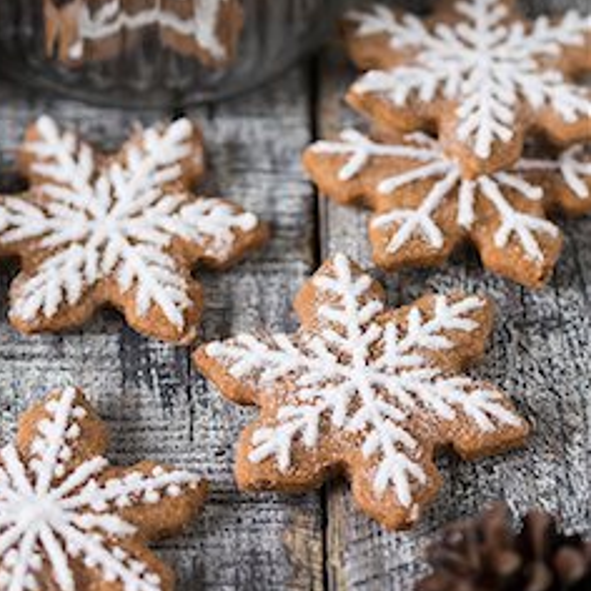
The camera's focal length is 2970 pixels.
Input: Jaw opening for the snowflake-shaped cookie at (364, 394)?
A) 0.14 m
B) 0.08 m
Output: B
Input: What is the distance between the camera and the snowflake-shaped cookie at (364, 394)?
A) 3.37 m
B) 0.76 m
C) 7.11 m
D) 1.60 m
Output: B
